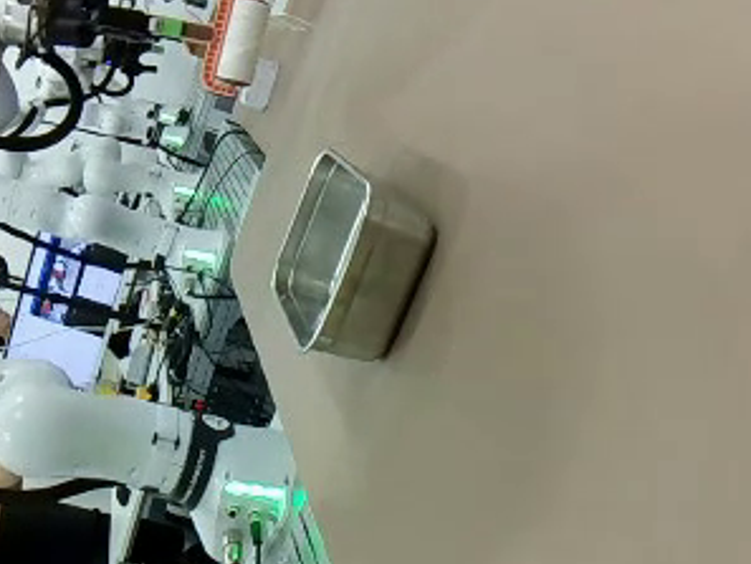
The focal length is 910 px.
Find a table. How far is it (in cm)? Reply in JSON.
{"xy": [749, 279], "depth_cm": 31.3}
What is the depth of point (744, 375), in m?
0.306
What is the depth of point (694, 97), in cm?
36.9
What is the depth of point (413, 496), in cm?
53.6
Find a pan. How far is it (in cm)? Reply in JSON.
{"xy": [350, 256], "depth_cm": 58.3}
